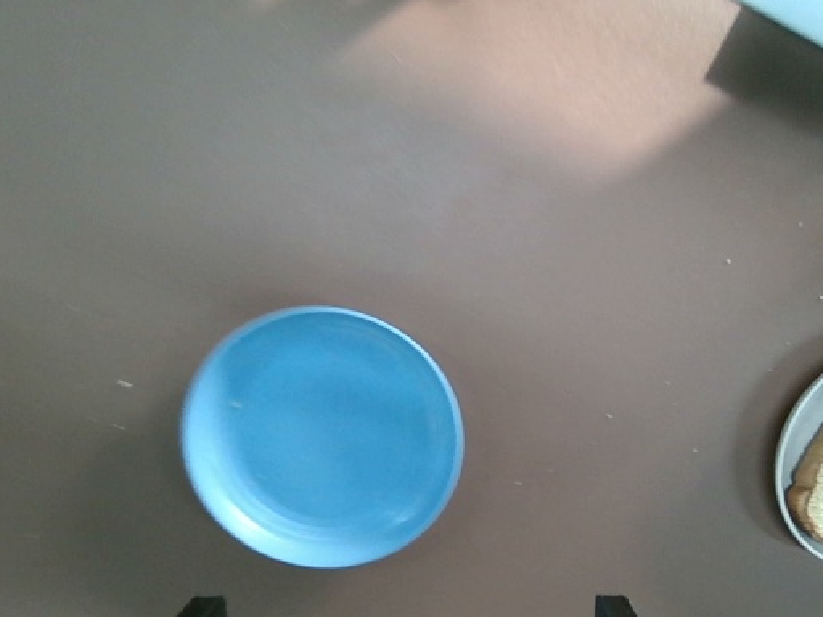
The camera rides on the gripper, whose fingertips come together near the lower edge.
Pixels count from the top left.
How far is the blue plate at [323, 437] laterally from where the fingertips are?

8.7 cm to the left

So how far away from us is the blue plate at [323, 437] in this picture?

46.9 cm

